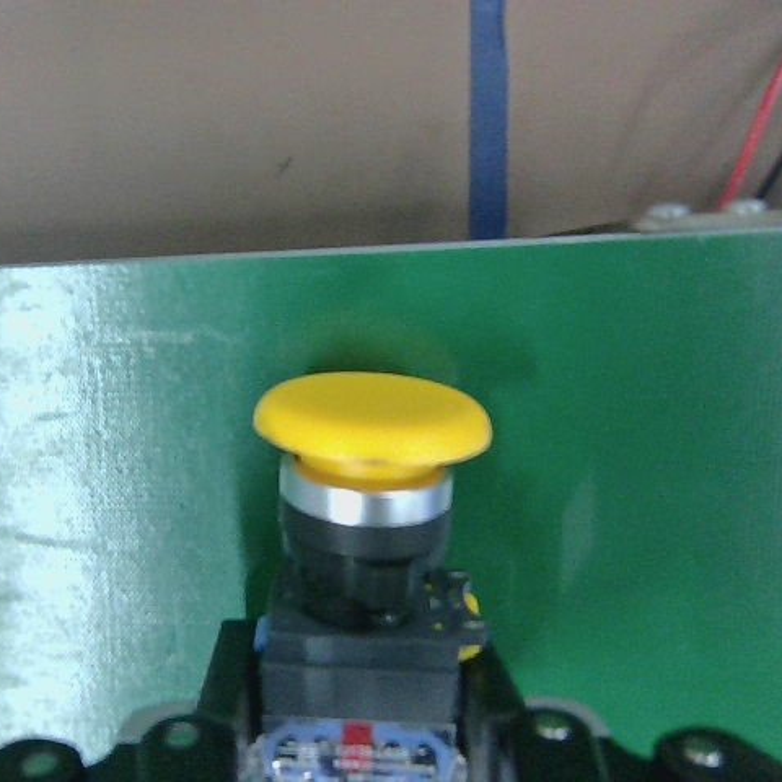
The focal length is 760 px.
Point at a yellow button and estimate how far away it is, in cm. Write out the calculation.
Location: (362, 430)
Endpoints: (258, 430), (491, 430)
Span in pixels = 491 - 258 = 233 px
True span ≈ 4.0 cm
Depth = focal length · true span / span in pixels = 760 · 4.0 / 233 = 13.0 cm
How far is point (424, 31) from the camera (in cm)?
20.6
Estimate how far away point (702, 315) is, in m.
0.144
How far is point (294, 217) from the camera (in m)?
0.215
